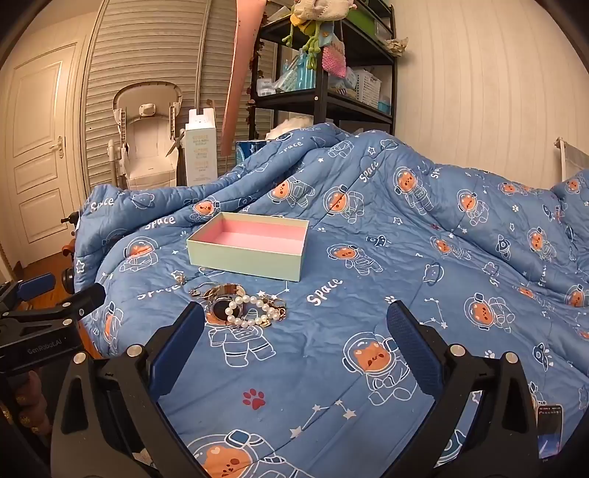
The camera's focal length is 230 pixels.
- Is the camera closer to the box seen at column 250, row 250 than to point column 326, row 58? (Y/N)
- Y
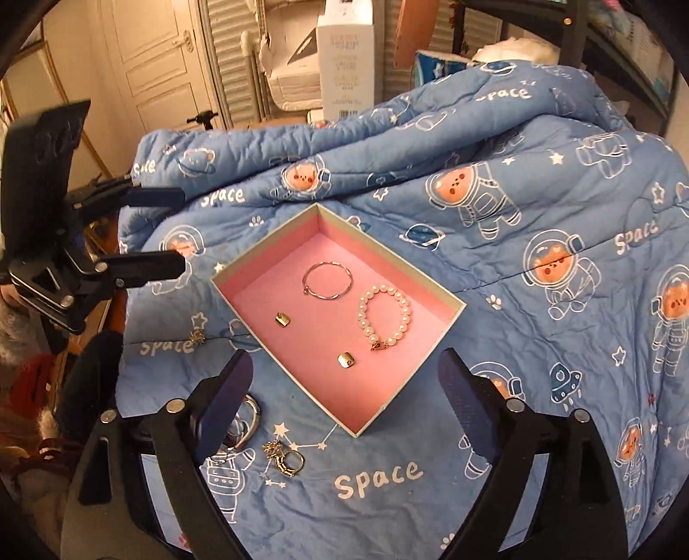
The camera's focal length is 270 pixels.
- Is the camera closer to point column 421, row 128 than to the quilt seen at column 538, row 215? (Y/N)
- N
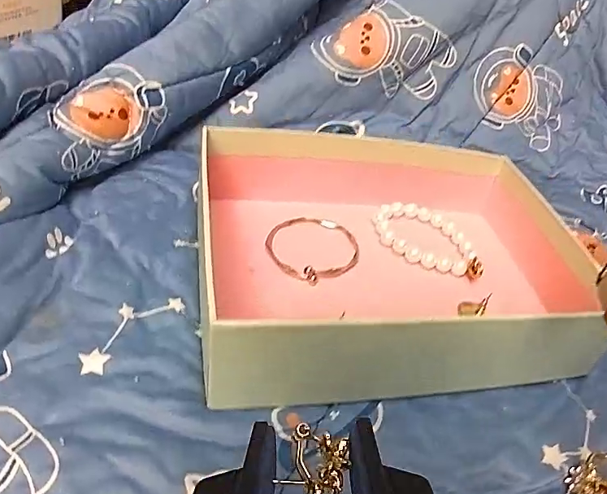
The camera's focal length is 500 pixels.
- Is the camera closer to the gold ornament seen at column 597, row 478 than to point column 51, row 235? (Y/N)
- Y
